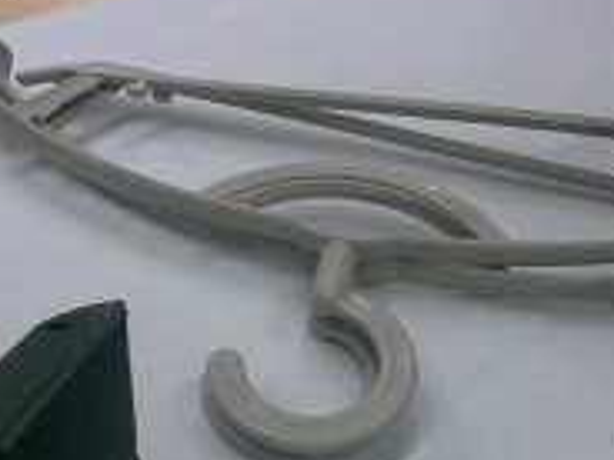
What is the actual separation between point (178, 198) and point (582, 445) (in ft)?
0.569

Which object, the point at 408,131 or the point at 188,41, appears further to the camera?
the point at 188,41

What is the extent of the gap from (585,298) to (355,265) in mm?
87

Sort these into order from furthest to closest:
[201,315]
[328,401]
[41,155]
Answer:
[41,155]
[201,315]
[328,401]

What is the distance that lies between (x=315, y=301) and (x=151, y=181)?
0.093 metres

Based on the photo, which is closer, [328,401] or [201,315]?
[328,401]

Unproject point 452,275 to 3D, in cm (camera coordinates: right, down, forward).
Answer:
(5.3, 1.7, 26.4)

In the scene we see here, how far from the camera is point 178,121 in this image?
36.6cm

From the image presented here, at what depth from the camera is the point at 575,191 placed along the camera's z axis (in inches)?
13.09

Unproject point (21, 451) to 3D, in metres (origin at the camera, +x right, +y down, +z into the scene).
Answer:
(-0.027, 0.021, 0.068)

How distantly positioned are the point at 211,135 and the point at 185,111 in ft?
0.086

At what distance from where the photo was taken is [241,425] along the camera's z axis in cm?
21.2

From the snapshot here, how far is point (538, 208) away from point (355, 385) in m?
0.135

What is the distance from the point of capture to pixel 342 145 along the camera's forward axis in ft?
1.166

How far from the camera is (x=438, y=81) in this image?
41.3cm

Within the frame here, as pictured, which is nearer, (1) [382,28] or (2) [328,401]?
(2) [328,401]

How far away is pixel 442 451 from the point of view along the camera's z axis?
0.217m

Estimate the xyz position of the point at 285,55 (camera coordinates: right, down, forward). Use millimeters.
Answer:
(-12, -101, 430)

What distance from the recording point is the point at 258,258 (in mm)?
286

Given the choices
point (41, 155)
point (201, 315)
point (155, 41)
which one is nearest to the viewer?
point (201, 315)

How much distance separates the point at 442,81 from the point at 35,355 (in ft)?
1.183

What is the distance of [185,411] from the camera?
225 millimetres

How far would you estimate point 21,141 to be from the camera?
1.087 feet
